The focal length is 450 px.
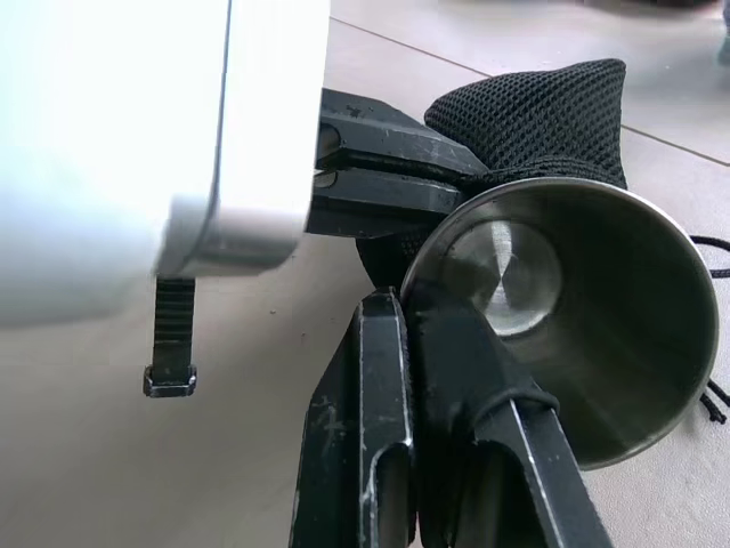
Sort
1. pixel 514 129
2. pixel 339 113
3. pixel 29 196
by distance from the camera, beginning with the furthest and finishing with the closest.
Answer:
pixel 514 129, pixel 339 113, pixel 29 196

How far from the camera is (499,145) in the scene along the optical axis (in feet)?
0.40

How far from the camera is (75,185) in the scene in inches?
2.35

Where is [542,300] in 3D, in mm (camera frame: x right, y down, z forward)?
(57, 8, 139)

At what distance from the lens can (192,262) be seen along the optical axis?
0.217ft

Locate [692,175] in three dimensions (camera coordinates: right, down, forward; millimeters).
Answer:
(160, -48, 213)

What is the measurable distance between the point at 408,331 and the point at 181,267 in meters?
0.04

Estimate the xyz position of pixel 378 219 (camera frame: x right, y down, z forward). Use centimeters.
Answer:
(0.4, -1.1, 9.1)

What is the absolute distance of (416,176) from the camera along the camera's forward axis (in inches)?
3.63

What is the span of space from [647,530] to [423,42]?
331mm

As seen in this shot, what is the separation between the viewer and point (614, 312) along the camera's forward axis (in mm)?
119

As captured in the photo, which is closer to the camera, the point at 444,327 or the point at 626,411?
the point at 444,327

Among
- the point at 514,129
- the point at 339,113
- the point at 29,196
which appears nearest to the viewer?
the point at 29,196

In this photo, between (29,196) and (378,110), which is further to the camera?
(378,110)

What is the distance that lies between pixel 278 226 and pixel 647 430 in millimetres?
98

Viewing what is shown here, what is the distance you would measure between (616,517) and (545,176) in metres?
0.10

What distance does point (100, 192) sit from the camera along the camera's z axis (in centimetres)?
6.1

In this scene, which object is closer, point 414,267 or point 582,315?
point 414,267

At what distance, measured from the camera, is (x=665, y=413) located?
10.2 cm

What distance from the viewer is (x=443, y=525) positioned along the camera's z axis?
6.2cm

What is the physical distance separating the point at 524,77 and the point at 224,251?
11.3cm

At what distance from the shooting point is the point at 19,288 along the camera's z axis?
62mm

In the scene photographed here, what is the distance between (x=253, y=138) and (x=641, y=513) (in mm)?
145
